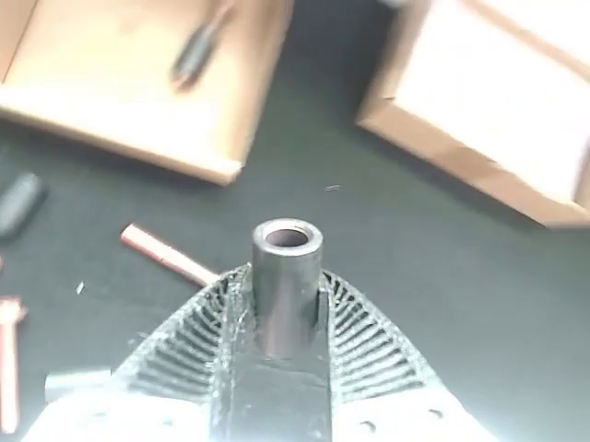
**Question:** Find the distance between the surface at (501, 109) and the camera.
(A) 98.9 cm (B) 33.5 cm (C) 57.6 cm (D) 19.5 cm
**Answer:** B

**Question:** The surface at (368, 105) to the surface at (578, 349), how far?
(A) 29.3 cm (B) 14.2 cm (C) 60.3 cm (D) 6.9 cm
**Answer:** A

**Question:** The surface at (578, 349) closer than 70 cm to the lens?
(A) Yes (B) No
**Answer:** A

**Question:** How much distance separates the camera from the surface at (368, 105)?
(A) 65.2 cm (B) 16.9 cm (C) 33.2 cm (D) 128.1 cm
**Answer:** C

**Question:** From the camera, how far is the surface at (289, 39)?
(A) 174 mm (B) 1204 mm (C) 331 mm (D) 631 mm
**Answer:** C

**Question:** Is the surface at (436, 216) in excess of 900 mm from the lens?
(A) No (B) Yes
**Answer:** A

